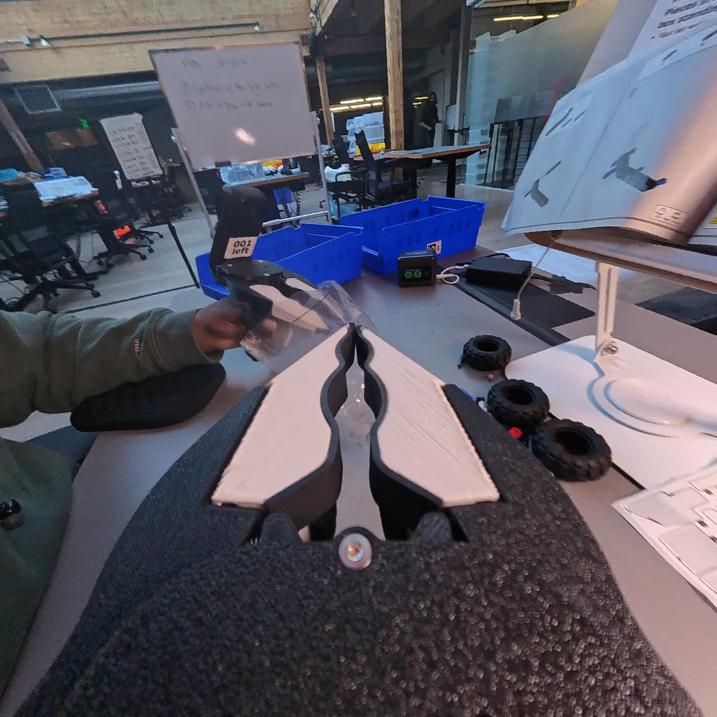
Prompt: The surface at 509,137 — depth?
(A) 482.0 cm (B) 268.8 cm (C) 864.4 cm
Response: (A)

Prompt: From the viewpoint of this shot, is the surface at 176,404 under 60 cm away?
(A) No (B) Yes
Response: (B)

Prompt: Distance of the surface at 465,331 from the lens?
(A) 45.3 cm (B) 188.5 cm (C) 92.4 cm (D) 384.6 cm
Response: (A)

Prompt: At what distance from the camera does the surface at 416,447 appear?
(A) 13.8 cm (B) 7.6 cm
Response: (B)

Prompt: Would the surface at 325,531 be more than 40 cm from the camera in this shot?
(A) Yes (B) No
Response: (B)

